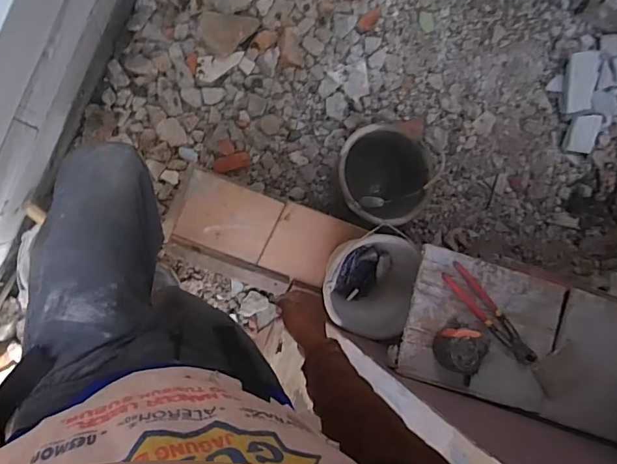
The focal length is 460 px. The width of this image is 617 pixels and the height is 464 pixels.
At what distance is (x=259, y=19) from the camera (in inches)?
58.68

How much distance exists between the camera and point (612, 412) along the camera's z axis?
106.9cm

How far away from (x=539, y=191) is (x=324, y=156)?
88.0 centimetres

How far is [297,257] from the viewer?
1.283m

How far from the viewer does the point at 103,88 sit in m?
1.339

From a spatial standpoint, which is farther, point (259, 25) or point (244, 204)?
point (259, 25)

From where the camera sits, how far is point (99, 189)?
571mm

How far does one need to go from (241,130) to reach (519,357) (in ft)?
3.220

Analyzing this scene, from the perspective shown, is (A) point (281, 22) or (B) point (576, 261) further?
(B) point (576, 261)

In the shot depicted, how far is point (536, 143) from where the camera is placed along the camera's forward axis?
73.83 inches

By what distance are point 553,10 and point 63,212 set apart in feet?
6.106

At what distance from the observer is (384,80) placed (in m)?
1.634

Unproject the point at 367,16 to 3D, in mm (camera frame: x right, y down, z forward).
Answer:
(182, -719, 1580)

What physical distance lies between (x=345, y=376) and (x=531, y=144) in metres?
1.568

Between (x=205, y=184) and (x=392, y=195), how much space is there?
671 millimetres

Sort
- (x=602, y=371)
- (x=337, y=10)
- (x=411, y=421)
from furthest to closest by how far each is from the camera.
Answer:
(x=337, y=10) > (x=602, y=371) > (x=411, y=421)

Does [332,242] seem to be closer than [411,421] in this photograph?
No

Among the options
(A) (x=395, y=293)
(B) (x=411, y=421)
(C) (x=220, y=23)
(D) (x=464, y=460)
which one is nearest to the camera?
(D) (x=464, y=460)

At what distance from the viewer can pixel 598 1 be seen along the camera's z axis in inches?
74.09

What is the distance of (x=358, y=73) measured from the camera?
1597 mm

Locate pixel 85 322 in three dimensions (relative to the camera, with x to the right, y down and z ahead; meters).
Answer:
(-0.267, 0.109, 0.510)

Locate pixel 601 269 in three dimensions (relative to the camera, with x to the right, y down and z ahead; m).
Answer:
(1.150, 0.150, 2.087)

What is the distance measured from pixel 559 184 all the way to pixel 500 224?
0.316 m
